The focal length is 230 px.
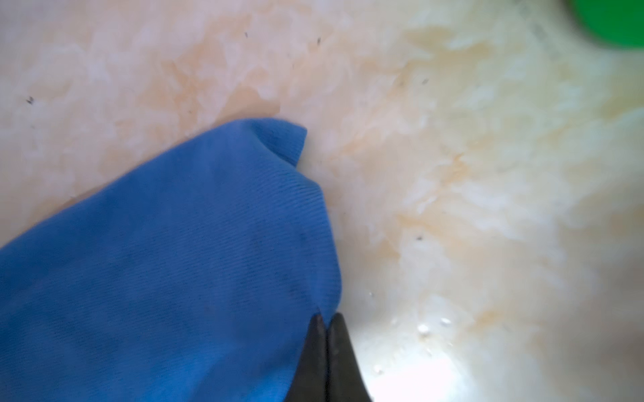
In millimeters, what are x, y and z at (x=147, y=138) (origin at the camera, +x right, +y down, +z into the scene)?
(-107, -34, 136)

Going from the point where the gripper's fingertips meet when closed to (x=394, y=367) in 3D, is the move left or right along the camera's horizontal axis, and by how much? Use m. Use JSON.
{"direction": "right", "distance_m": 0.036}

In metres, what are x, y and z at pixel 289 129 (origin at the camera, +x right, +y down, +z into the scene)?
(-0.019, -0.035, 0.123)

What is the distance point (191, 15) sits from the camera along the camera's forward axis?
14.0cm

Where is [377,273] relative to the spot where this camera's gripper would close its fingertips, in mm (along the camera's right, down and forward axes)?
(29, -14, 26)

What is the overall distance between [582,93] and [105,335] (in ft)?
0.908

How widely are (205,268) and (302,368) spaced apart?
0.241 feet

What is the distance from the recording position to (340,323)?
86mm

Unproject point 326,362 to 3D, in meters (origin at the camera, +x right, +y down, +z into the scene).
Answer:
(0.000, 0.047, 0.070)

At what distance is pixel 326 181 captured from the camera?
0.126 metres

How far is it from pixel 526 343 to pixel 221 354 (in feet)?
0.494

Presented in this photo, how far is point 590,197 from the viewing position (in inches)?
4.53

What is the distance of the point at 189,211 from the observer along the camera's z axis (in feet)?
0.390

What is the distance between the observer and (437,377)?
11.5cm

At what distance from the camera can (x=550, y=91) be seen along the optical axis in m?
0.120

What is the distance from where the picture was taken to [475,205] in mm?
119

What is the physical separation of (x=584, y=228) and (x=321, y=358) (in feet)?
0.471

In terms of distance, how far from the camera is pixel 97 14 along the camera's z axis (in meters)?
0.144

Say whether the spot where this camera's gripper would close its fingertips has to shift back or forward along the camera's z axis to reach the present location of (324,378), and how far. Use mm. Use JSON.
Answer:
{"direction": "back", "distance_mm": 31}

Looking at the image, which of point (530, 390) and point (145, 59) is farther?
point (145, 59)

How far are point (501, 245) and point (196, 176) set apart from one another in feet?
0.533

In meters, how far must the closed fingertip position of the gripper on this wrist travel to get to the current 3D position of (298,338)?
0.016

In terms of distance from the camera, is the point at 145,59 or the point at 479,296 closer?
the point at 479,296

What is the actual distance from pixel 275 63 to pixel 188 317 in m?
0.137
